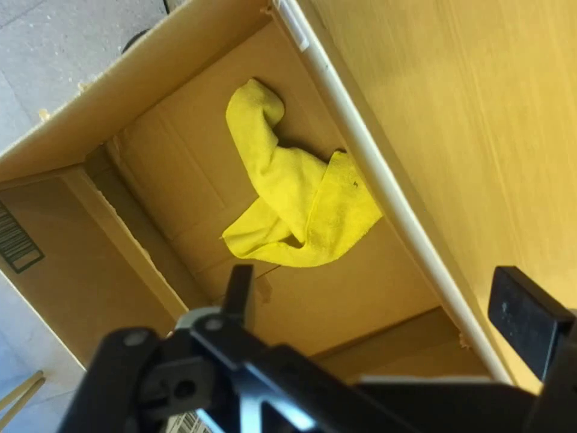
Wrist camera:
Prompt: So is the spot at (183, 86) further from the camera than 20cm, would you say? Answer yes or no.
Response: Yes

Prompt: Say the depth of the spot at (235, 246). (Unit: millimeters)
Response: About 641mm

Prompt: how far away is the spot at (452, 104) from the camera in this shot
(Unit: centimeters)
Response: About 55.5cm

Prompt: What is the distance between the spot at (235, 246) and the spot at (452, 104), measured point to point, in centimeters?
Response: About 35.0cm

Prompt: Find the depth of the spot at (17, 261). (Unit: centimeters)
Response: About 43.2cm

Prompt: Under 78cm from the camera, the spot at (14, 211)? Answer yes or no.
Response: Yes

